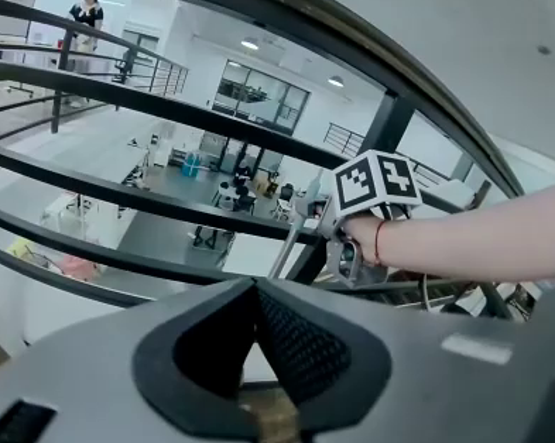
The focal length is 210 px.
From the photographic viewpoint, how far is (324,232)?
0.941 ft

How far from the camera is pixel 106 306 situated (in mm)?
500

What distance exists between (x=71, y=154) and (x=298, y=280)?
6.259 feet

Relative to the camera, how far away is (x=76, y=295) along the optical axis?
1.510ft

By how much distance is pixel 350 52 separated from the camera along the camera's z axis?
0.27 m

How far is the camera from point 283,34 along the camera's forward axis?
243 millimetres

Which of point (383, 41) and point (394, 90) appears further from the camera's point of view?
point (394, 90)

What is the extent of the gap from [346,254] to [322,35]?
1.035ft

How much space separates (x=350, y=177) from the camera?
0.830 feet

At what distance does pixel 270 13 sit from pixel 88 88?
0.29 metres

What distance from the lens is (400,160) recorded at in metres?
0.24

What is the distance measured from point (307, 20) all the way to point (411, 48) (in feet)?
0.68

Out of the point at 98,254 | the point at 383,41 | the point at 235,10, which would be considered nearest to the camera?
the point at 235,10

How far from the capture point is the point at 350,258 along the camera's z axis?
11.40 inches

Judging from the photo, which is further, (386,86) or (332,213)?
(386,86)

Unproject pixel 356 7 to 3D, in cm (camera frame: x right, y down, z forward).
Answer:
(13.5, -31.0, 21.8)

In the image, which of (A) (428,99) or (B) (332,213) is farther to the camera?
(A) (428,99)

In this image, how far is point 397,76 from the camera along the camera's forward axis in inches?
11.98

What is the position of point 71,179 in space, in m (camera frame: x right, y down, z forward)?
(-0.357, -0.055, 0.269)

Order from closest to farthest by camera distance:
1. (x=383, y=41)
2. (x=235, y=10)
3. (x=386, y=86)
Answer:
(x=235, y=10) → (x=383, y=41) → (x=386, y=86)

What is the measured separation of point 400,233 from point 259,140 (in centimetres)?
24.0

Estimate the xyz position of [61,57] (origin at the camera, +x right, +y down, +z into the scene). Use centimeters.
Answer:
(-157.0, -112.6, 77.7)

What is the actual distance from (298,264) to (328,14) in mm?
529
